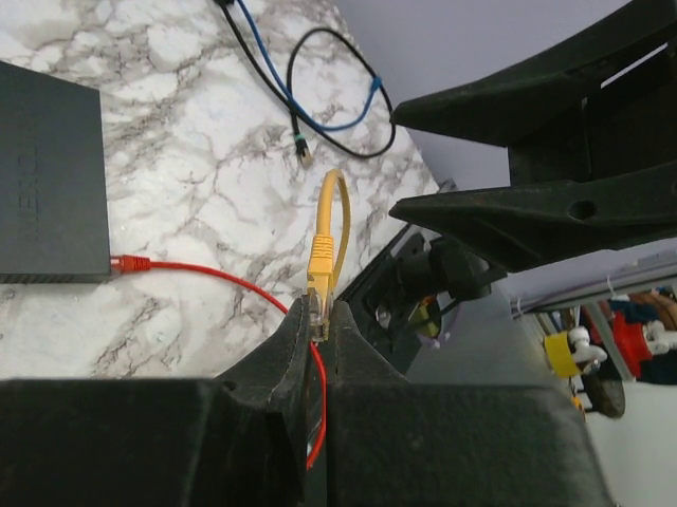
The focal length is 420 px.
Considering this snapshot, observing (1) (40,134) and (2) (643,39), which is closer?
(2) (643,39)

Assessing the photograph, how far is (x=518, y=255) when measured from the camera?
0.692 ft

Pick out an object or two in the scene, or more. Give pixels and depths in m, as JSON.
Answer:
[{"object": "yellow plug", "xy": [321, 277], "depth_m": 0.146}]

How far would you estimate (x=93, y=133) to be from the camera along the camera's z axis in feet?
1.060

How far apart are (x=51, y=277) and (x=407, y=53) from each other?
0.662 metres

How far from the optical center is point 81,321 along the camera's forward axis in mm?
301

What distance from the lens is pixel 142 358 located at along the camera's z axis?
32.3 centimetres

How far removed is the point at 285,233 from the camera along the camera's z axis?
1.542 feet

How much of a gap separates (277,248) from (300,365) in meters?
0.375

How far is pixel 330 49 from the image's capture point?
66.1 cm

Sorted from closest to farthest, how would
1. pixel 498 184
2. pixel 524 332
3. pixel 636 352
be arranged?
pixel 498 184 < pixel 524 332 < pixel 636 352

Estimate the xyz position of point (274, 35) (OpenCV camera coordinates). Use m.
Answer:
(-0.092, -0.308, 0.568)

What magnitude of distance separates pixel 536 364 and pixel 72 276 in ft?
2.748

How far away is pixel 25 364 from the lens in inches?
10.63

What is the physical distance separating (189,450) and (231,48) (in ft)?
1.816

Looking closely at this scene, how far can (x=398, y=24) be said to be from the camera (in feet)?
2.330

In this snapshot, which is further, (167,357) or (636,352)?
(636,352)

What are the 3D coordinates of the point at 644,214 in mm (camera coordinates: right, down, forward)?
(110, -16, 148)
